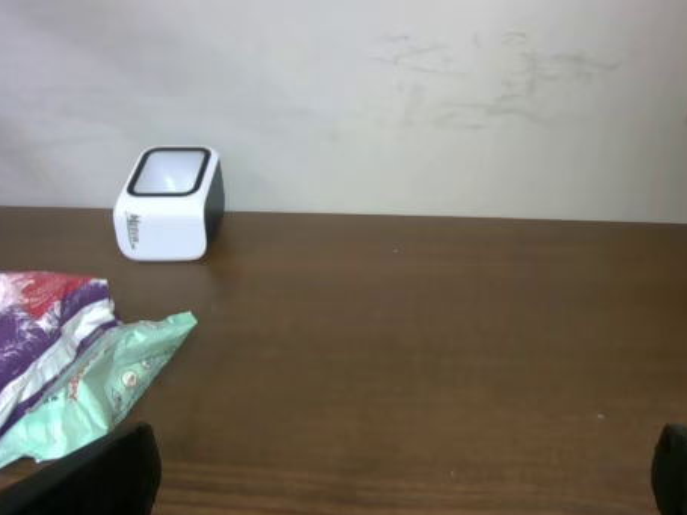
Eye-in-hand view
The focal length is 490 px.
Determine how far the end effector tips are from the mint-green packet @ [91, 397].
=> 27.1 centimetres
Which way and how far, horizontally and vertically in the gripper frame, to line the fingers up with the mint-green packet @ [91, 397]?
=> left: 18.5 centimetres, down: 11.8 centimetres
